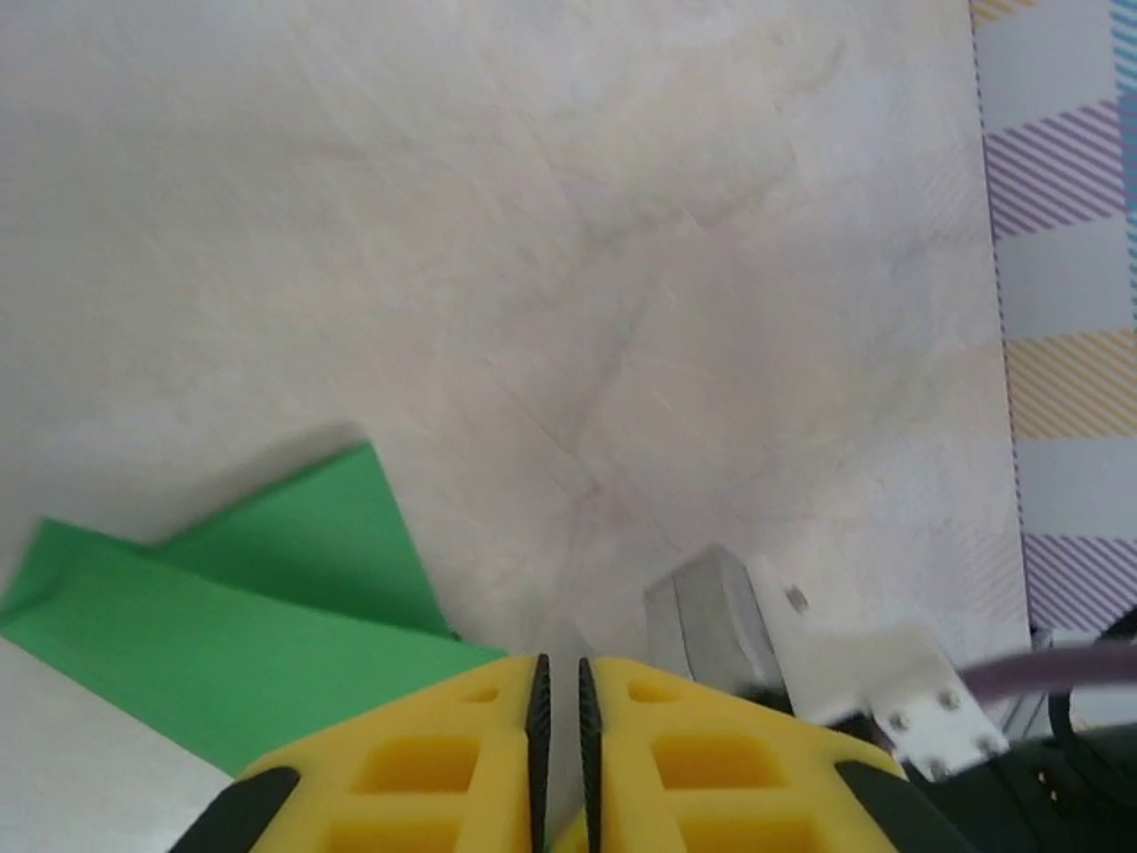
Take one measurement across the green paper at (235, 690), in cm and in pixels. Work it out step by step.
Physical span ~ 3.6 cm
Edge pixels: (215, 764), (262, 595)
Apparent span = sqrt((262 - 215)**2 + (764 - 595)**2) = 175 px
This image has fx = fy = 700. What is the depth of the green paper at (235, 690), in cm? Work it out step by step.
Distance from the camera = focal length * physical span / apparent span = 700 * 3.6 / 175 = 14.4 cm
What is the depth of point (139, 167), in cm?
13.9
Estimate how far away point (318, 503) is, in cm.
16.1
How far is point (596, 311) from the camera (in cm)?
22.9
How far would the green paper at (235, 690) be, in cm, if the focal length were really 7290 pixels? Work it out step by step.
Distance from the camera = focal length * physical span / apparent span = 7290 * 3.6 / 175 = 150.0 cm
